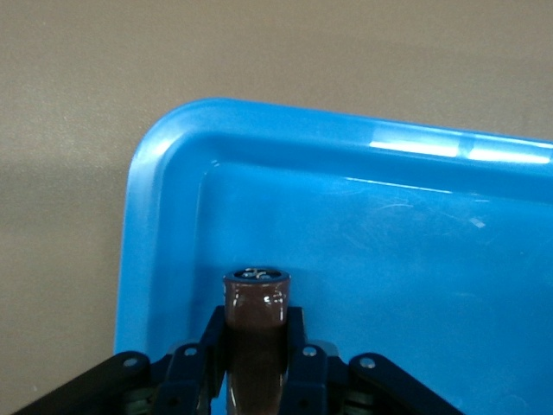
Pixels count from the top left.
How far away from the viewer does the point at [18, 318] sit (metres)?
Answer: Roughly 0.168 m.
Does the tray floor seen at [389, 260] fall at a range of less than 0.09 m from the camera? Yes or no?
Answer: No.
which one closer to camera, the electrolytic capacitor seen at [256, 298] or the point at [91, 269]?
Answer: The electrolytic capacitor seen at [256, 298].
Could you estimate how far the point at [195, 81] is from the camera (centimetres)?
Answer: Roughly 15.8 cm.
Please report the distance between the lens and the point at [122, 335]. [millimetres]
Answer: Roughly 137 mm.
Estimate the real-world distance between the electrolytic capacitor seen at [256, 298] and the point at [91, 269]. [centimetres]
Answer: Roughly 8.9 cm.
